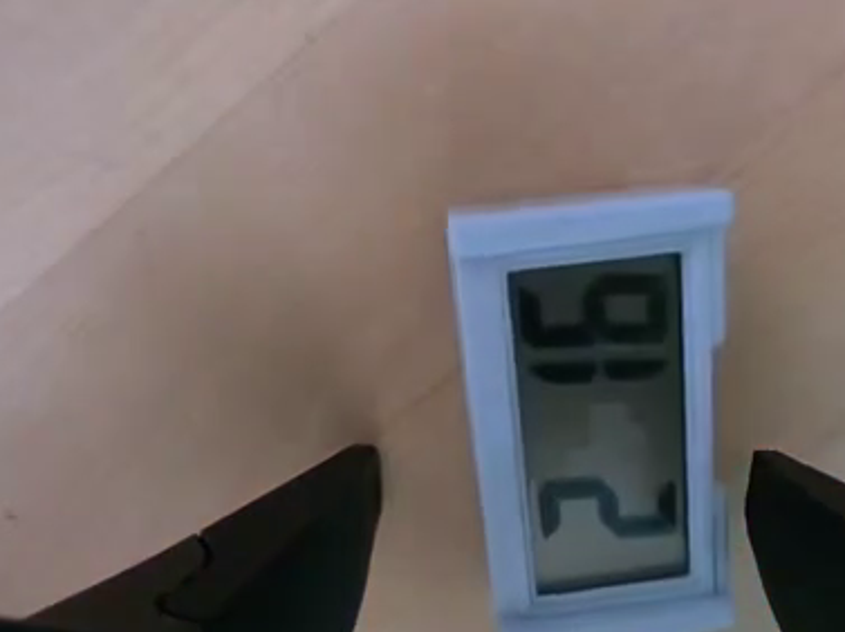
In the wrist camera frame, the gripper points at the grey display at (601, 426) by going up.
